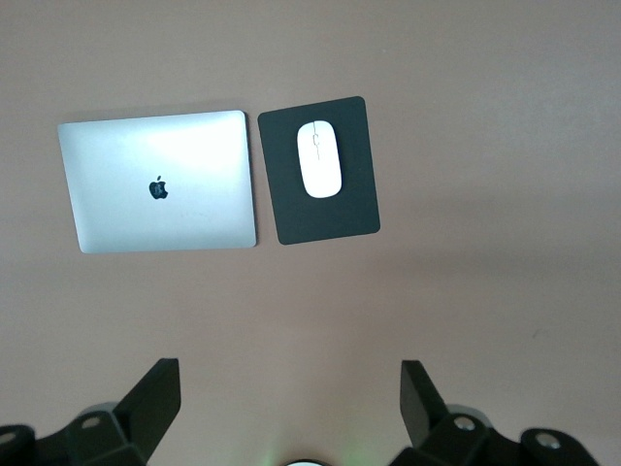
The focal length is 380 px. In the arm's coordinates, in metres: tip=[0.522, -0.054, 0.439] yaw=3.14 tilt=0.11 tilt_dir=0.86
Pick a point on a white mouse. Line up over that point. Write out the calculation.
White mouse: pixel (317, 150)
Where the gripper would land: (327, 228)
Offset right in the image ≈ -0.011 m
Offset up in the image ≈ 0.119 m
Image right, in the arm's axes = (cos(yaw), sin(yaw)) = (cos(3.14), sin(3.14)) = (-1.000, 0.002)
Image up, in the arm's axes = (-sin(yaw), cos(yaw)) = (-0.002, -1.000)
Move = offset right × image right + offset up × image up = -0.011 × (-1.000, 0.002) + 0.119 × (-0.002, -1.000) = (0.011, -0.119) m
Target = tip + move = (0.522, -0.054) + (0.011, -0.119) = (0.533, -0.173) m
Distance to move = √(0.011² + (-0.119)²) = 0.120 m
Lined up before the move (within 0.02 m)? 0.120 ≥ 0.02, so no
